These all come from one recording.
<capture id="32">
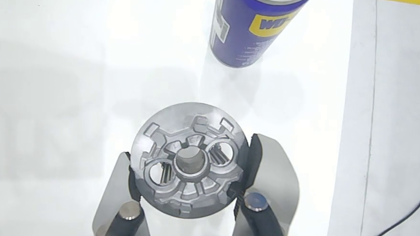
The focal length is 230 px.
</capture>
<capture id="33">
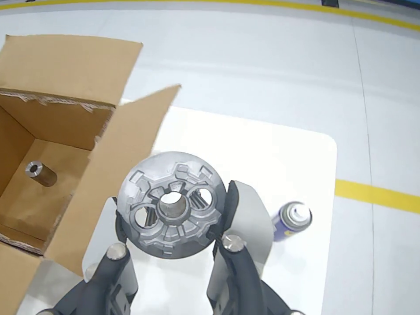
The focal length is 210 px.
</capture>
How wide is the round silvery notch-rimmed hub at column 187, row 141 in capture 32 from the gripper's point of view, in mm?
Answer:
52 mm.
